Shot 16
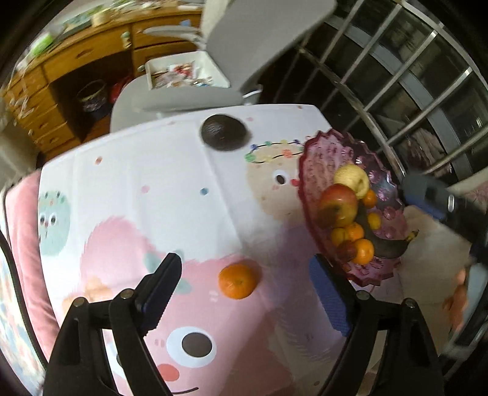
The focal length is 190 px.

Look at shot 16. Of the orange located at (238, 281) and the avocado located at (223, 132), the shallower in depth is the orange.
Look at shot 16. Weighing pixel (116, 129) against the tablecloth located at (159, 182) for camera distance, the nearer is the tablecloth located at (159, 182).
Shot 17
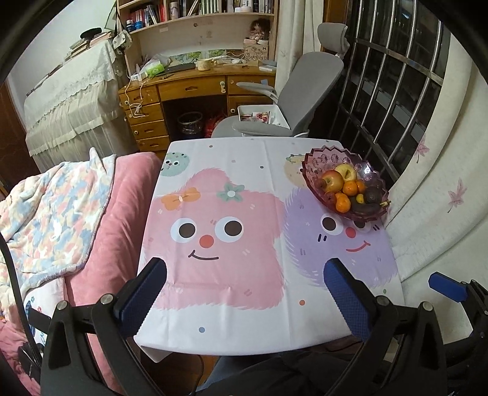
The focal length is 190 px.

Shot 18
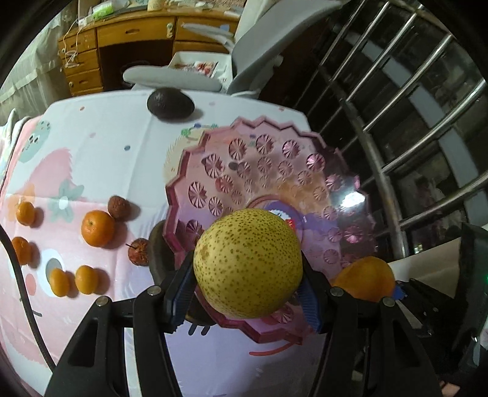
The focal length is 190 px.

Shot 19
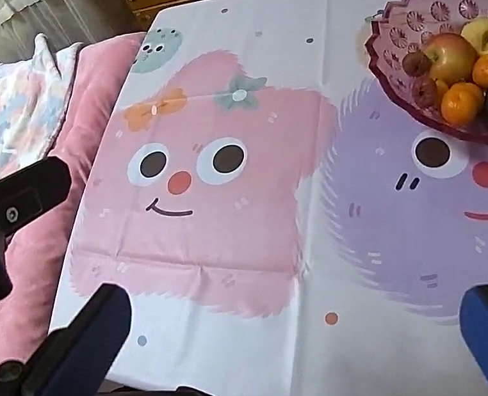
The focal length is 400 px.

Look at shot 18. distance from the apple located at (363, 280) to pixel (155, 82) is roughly 46.4 cm
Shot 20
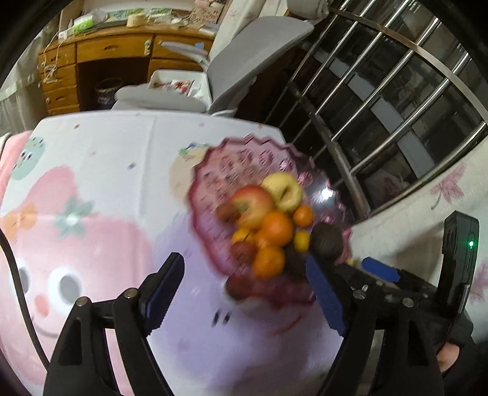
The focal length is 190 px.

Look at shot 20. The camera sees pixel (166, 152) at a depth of 31.2 cm.
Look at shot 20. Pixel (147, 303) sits 6.8 cm from the camera.
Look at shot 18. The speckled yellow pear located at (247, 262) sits 8.0 cm from the camera.
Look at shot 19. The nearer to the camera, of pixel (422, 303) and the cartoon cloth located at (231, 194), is pixel (422, 303).
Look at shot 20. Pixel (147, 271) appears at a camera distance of 21.5 cm.
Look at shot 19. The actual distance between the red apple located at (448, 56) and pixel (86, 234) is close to 51.6 cm.
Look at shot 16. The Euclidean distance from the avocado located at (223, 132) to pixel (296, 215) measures 17.4 cm.
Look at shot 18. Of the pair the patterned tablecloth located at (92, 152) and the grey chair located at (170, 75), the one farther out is the grey chair.
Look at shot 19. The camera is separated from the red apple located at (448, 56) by 38.2 cm.
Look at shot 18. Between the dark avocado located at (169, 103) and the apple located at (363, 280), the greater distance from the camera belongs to the dark avocado.
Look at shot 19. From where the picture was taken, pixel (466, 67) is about 37.8 cm away.
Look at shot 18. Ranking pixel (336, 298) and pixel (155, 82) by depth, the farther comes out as pixel (155, 82).
